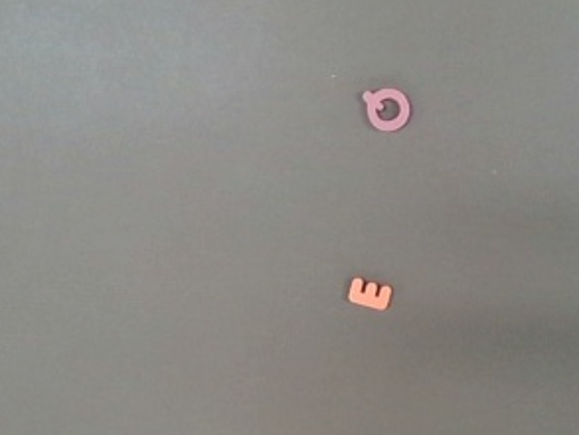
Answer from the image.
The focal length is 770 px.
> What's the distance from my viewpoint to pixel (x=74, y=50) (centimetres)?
Seen from the camera, pixel (x=74, y=50) lies at a depth of 61 cm.
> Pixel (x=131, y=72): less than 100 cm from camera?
Yes.
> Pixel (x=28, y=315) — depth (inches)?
Pixel (x=28, y=315) is at a depth of 25 in.
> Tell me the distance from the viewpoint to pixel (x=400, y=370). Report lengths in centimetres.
The range from the camera to pixel (x=400, y=370) is 63 cm.
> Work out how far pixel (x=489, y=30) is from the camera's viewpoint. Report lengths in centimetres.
Pixel (x=489, y=30) appears at a camera distance of 59 cm.
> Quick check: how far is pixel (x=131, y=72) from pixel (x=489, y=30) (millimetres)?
In the real scene, pixel (x=131, y=72) and pixel (x=489, y=30) are separated by 280 mm, point to point.
